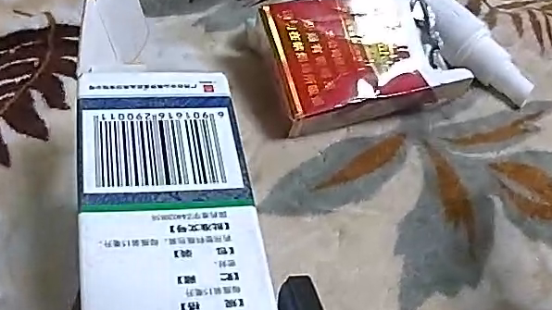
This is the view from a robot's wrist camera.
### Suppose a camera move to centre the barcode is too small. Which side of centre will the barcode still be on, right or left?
Left

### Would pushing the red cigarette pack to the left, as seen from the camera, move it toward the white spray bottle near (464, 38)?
No

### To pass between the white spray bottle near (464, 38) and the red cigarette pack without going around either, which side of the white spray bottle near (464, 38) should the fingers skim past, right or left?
Left

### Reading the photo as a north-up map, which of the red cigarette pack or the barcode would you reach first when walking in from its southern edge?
The barcode

